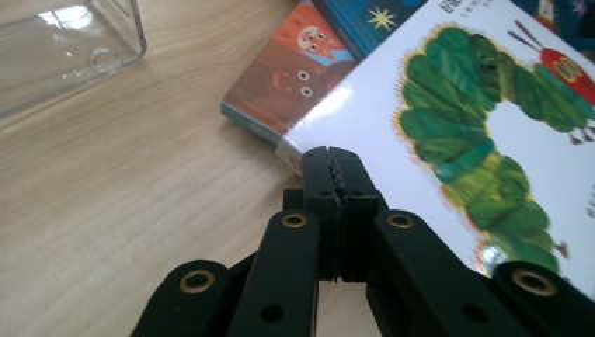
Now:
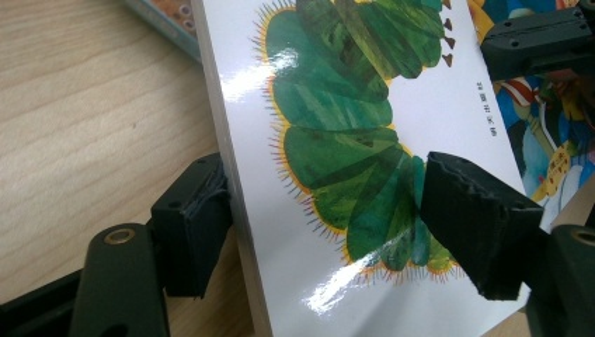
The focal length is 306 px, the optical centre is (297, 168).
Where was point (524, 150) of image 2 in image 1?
out of view
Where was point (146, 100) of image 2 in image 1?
[266, 195]
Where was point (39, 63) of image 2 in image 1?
[198, 181]
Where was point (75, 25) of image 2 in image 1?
[216, 150]
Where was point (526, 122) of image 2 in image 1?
out of view
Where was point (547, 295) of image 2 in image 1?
on the gripper
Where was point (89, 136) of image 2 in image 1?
[232, 229]
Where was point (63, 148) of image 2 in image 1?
[217, 240]
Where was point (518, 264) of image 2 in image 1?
on the gripper
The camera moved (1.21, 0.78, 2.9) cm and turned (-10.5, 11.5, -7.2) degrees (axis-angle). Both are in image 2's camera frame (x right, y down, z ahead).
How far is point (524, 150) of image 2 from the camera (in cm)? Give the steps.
Same point in image 1: out of view, so can't triangulate
Depth by eye ≈ 16.9 cm
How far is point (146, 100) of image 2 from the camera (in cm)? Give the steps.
Same point in image 1: (266, 195)
Lens distortion: small
Without the rotation = (266, 195) rotated by (10.5, -11.5, 7.2) degrees = (202, 130)
Shift in x = 202 − 146 = 56 px
Pixels from centre = 202 − 297 = -95 px
Depth = (focal length × move right − pixels from centre × move ahead) / shift = (306 × 1.21 − (-95) × 2.9) / 56 = (370.26 − (-275.5)) / 56 = 645.76 / 56 = 11.5 cm
